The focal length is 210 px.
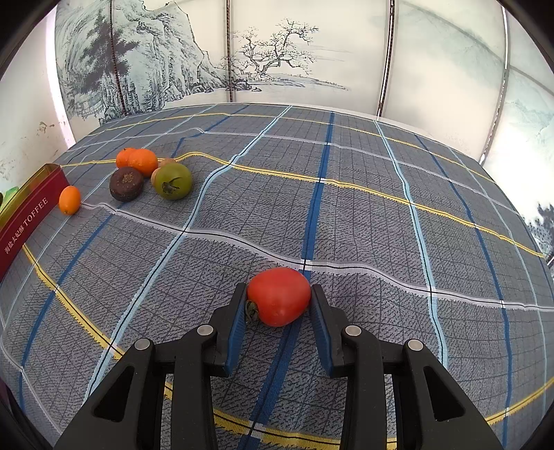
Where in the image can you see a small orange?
(70,199)

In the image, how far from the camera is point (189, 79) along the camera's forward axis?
55.9 cm

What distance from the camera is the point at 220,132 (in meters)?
0.33

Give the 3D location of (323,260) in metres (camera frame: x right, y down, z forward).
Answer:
(0.033, 0.019, 0.150)

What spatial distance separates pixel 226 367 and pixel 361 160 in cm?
27.7

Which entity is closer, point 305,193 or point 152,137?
point 305,193

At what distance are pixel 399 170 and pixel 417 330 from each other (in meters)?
0.22

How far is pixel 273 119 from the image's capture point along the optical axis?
37.1 cm

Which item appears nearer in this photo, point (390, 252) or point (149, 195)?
point (390, 252)

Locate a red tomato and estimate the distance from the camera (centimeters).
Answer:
(278, 295), 10.4 centimeters

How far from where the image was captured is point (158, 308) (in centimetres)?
12.0

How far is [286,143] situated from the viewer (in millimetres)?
286

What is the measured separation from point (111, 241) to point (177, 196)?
0.08 meters

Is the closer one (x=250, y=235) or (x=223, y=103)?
(x=250, y=235)

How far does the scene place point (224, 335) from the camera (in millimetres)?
77

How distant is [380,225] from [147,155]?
26.6cm

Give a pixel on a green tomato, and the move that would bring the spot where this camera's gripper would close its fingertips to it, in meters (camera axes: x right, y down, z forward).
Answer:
(173, 180), offset (-0.098, -0.086, 0.048)

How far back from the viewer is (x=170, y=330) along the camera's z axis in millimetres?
111

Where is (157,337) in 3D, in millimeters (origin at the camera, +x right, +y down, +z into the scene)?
(-75, 64, 106)

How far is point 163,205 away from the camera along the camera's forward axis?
7.55 inches

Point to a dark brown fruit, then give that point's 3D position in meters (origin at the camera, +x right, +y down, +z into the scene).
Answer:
(126,183), at (-0.165, -0.056, 0.186)
